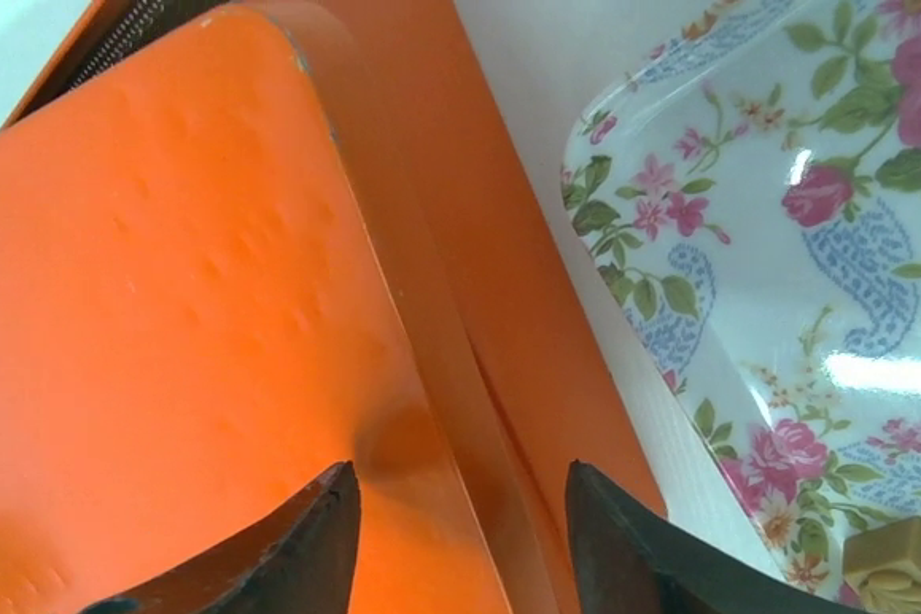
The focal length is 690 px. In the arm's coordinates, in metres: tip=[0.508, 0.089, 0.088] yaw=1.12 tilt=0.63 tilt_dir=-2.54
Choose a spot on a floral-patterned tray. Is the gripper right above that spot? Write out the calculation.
Floral-patterned tray: pixel (854, 170)
Where the gripper would land: (464, 470)
Offset right in the image ~ 0.054 m
Offset up in the image ~ 0.057 m
Image right, in the arm's axes = (cos(yaw), sin(yaw)) = (cos(1.12), sin(1.12)) = (0.436, 0.900)
Image up, in the arm's axes = (-sin(yaw), cos(yaw)) = (-0.900, 0.436)
Move = offset right * image right + offset up * image up = 0.054 * (0.436, 0.900) + 0.057 * (-0.900, 0.436) = (-0.028, 0.073) m
New position = tip + move = (0.508, 0.089) + (-0.028, 0.073) = (0.480, 0.162) m
Distance to move = sqrt((-0.028)**2 + 0.073**2) = 0.078 m
Lined up (within 0.02 m)? 0.078 >= 0.02, so no
